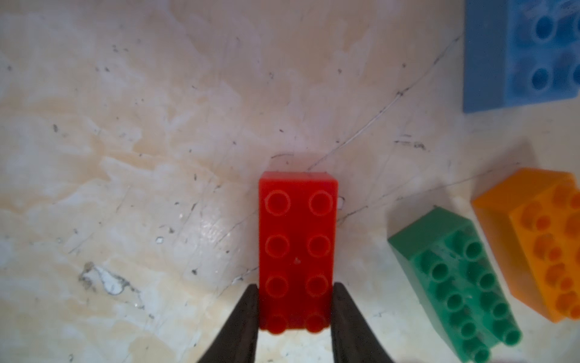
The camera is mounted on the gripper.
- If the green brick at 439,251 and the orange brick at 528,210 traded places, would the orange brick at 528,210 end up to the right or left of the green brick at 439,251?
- Left.
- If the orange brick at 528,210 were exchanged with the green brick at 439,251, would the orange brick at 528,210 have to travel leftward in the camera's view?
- Yes.
